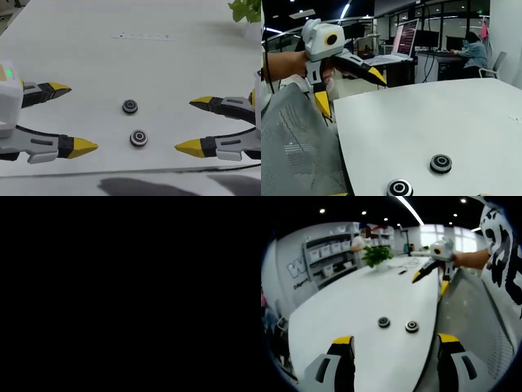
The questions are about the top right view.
Camera-wise, point (450, 6) or point (310, 112), which is closer? Answer in a sentence.
Point (310, 112) is closest.

Tell me how far into the scene point (497, 191) sits, measured from the camera. Tell me briefly.
Roughly 183 millimetres.

How far into the scene is point (363, 46), counting from the camera? Tell me briefly.
4126 millimetres from the camera.

what depth is point (375, 40) at
Answer in a sentence.
It's 4130 millimetres away.

Tell me the distance between the camera and point (302, 67). Tell me briefly.
299 millimetres or so.

How far does point (349, 136) lie from the point of view of this shot? Answer in a sentence.
I'd estimate 377 millimetres.

